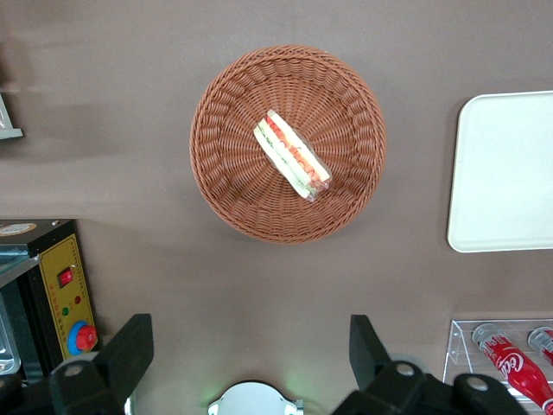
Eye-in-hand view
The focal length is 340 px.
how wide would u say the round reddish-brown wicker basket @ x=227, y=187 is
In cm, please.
approx. 29.0 cm
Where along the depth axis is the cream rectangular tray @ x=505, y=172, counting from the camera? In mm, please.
approx. 553 mm
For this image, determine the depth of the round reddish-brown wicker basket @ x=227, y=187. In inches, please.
approx. 21.8 in
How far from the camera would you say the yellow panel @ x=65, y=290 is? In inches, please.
approx. 22.0 in
